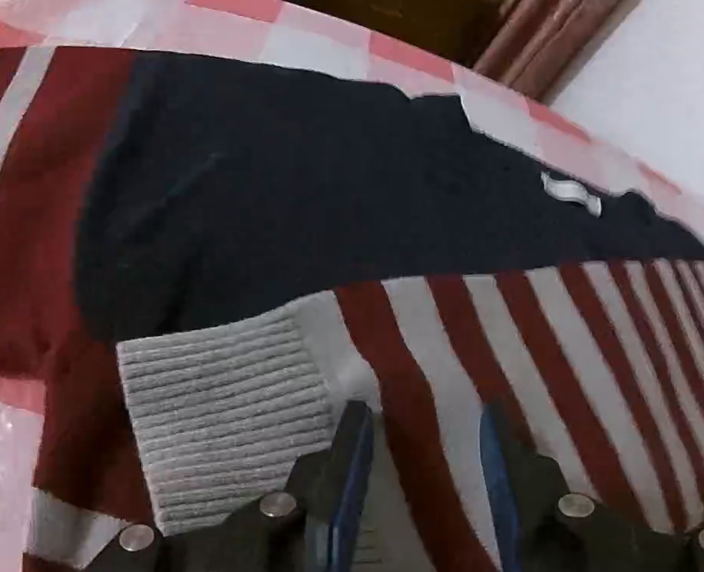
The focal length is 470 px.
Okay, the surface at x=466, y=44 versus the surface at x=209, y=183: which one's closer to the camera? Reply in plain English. The surface at x=209, y=183, by the look of it.
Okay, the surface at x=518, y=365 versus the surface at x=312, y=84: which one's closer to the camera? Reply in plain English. The surface at x=518, y=365, by the look of it.
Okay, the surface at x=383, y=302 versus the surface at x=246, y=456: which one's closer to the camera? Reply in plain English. The surface at x=246, y=456, by the look of it.
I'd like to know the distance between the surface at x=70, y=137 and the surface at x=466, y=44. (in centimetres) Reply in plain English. ~132.8 centimetres
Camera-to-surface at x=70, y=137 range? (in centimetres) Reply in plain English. 16.5 centimetres.
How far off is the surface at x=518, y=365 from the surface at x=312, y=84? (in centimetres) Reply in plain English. They're about 16.8 centimetres apart.
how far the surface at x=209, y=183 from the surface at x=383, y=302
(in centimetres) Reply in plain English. approx 8.3 centimetres
